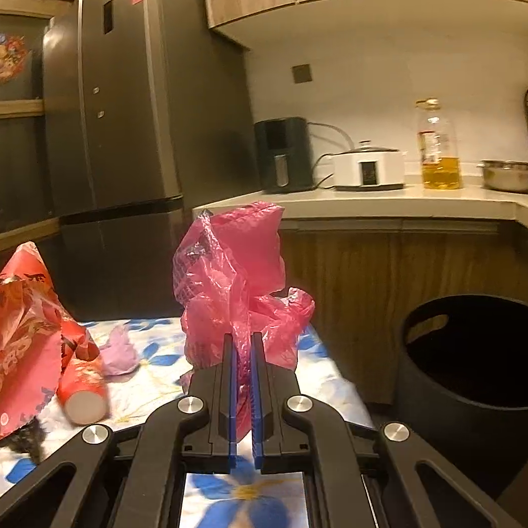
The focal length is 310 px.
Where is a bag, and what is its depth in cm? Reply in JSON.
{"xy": [228, 263], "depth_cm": 13.3}
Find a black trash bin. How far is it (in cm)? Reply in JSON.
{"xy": [488, 367], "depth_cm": 31.9}
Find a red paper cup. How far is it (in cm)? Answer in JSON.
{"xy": [83, 390], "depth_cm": 28.8}
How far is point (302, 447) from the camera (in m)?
0.070
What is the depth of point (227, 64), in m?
1.152
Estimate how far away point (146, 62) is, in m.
0.779
